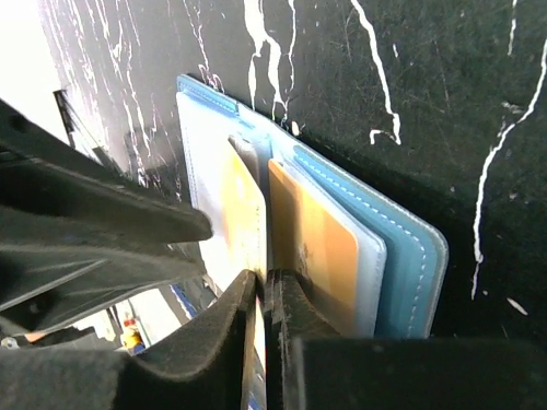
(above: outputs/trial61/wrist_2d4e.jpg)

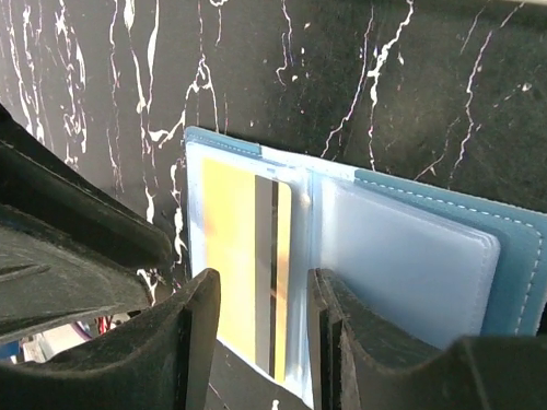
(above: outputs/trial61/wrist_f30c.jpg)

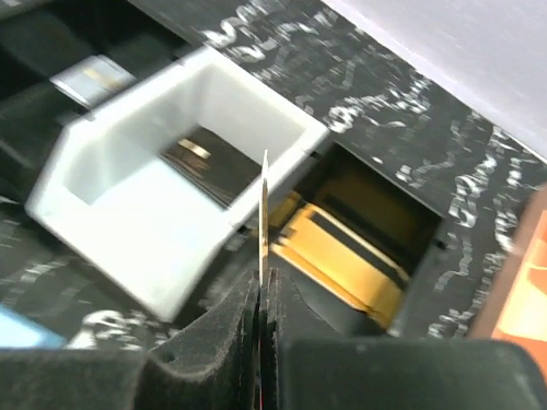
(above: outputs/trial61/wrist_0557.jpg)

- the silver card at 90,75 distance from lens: 403 millimeters
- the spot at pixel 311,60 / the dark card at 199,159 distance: 223 millimeters
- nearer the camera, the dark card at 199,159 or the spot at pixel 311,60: the dark card at 199,159
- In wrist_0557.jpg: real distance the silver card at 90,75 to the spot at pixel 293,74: 214 millimeters
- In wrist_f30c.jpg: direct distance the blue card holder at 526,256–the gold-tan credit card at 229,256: 115 millimeters
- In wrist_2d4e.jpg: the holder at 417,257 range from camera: 91 millimeters
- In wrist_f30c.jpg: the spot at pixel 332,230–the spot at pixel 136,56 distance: 155 millimeters
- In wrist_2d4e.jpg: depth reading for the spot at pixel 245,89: 155 millimeters
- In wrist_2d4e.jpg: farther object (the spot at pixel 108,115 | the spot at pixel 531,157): the spot at pixel 108,115
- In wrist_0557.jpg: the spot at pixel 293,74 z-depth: 495 millimeters
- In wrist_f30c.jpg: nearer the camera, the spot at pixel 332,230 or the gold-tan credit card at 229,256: the spot at pixel 332,230
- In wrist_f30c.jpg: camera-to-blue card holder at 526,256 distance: 96 millimeters
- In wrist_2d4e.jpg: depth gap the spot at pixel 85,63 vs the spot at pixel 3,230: 264 millimeters
